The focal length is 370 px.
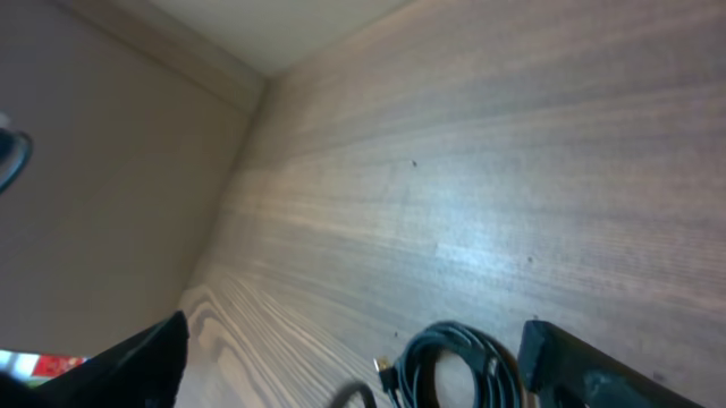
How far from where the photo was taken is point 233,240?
0.77m

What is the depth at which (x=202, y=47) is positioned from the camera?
0.89 m

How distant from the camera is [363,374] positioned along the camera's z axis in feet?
1.24

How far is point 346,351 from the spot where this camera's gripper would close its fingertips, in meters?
0.34

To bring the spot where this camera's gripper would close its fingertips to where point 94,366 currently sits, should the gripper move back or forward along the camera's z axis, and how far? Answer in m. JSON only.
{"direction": "back", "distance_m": 0.029}

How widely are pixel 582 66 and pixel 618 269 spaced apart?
7.11 inches

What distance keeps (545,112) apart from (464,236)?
0.436 ft

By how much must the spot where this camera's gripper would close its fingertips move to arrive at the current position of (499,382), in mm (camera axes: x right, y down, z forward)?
(101, 95, 168)

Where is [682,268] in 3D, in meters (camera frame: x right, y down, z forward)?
(0.196, 0.040, 0.221)

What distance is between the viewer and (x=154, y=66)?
837 mm

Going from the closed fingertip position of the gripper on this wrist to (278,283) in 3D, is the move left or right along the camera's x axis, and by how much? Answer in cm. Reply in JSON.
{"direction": "left", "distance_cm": 12.6}

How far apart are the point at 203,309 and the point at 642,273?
2.462 feet

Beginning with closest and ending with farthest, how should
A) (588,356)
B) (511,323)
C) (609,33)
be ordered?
1. (588,356)
2. (511,323)
3. (609,33)

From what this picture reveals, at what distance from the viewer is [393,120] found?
19.67 inches

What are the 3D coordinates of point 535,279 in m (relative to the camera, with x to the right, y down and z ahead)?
(0.137, 0.059, 0.283)

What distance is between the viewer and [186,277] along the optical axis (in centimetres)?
91.6

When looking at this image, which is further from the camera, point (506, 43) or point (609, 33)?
point (506, 43)

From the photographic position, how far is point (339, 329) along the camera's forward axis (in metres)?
0.43

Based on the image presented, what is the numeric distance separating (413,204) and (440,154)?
6.3 centimetres

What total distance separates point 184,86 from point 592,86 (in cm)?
86.0

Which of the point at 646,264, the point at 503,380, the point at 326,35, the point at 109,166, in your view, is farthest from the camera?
the point at 109,166

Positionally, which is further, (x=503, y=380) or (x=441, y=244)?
(x=441, y=244)

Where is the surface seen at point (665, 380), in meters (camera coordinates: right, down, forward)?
(0.175, 0.102, 0.209)

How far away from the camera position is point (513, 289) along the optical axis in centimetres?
29.3

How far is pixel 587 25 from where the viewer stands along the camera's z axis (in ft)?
1.08

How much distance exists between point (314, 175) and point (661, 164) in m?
0.46

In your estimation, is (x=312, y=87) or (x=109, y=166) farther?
(x=109, y=166)
